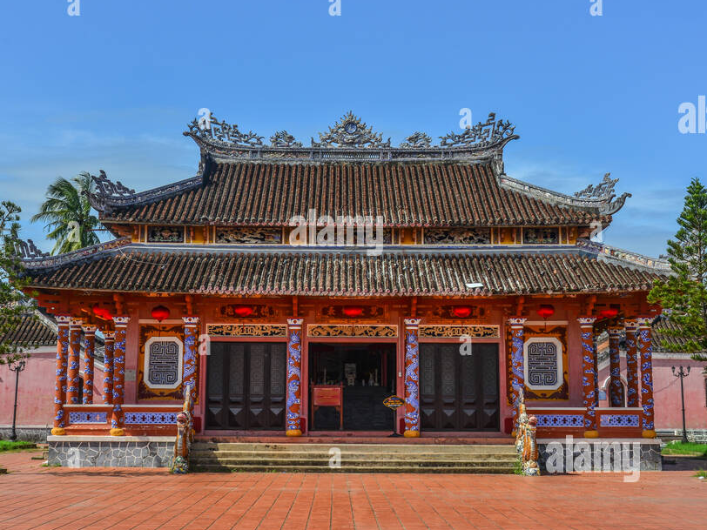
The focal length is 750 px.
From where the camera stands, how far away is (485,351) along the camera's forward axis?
65.6ft

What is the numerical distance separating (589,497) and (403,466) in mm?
5319

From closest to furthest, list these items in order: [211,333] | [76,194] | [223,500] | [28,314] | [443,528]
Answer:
[443,528] → [223,500] → [211,333] → [28,314] → [76,194]

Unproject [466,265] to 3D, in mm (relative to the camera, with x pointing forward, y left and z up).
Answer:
(19936, -2977, -23)

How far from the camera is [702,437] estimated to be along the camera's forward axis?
30.9m

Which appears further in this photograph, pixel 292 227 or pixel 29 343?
pixel 29 343

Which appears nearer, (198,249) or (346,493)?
(346,493)

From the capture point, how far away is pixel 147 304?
19.6 m

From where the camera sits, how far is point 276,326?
19768 mm

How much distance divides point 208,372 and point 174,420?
182cm

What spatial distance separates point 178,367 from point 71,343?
277 cm

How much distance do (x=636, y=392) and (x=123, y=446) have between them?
12.9 m

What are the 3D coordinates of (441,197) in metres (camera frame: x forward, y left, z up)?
(21.87, -2.53, 1.97)

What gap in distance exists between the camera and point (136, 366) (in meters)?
19.4

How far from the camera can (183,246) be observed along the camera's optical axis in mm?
20450

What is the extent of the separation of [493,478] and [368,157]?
11.5 meters

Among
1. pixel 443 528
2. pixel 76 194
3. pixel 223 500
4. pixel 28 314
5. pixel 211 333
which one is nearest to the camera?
pixel 443 528

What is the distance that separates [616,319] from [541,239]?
2.91 meters

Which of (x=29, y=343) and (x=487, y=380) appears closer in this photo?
(x=487, y=380)

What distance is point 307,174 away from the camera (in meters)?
23.2

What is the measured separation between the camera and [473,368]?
19.9m

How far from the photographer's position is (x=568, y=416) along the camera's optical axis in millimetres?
18304

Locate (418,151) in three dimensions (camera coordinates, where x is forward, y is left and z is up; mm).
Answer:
(23816, -2043, 3576)
